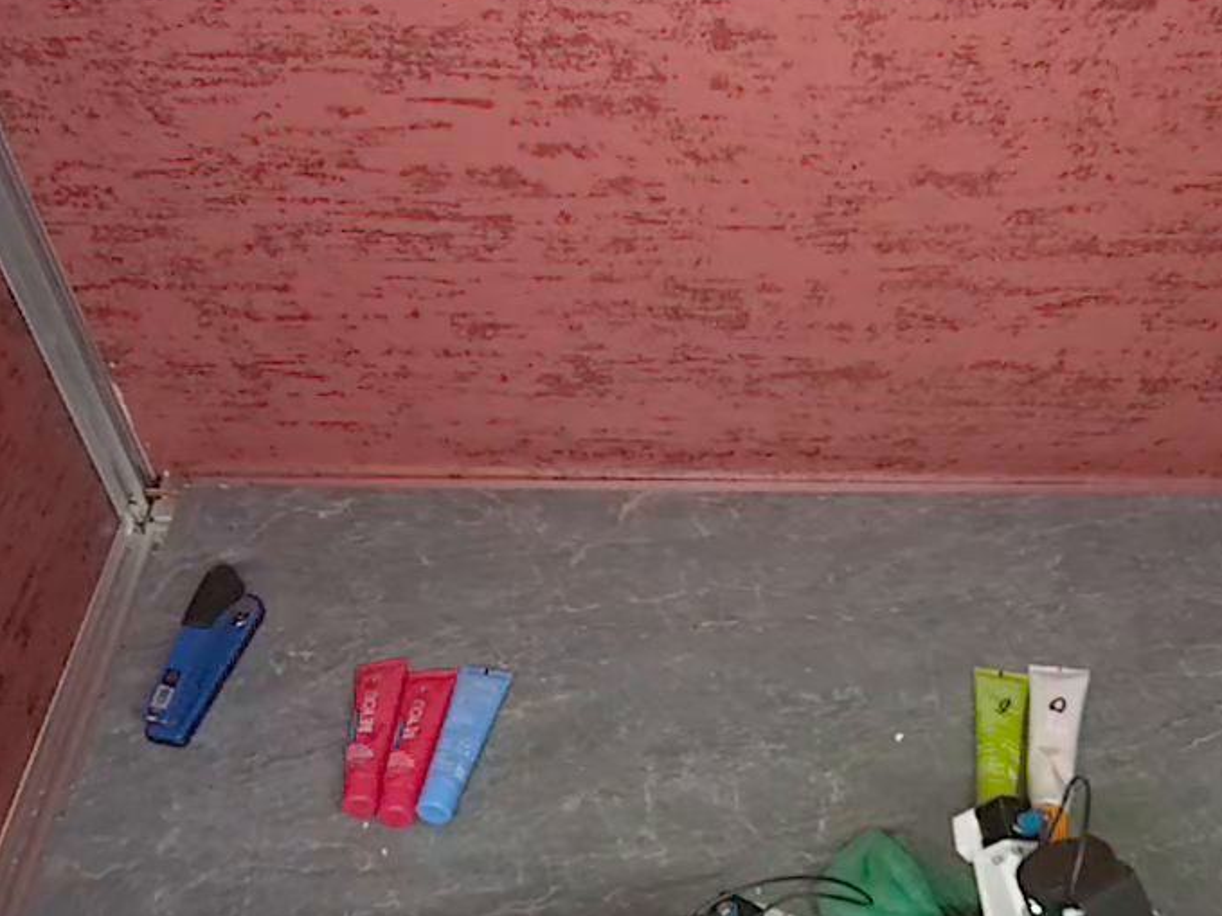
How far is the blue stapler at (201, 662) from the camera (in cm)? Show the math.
Actual size ~ 14.9 cm
Opposite edges: (161, 742), (241, 582)
Apparent size = sqrt((241 - 161)**2 + (742 - 582)**2) = 179 px
Focal length ~ 1300 px
Distance from the camera = focal length * actual size / apparent size = 1300 * 14.9 / 179 = 108.2 cm
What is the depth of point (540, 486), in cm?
125.1
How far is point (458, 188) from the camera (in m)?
1.016
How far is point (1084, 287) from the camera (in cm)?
109.0
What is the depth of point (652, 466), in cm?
125.5
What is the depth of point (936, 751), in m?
1.053
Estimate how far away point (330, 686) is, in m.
1.089
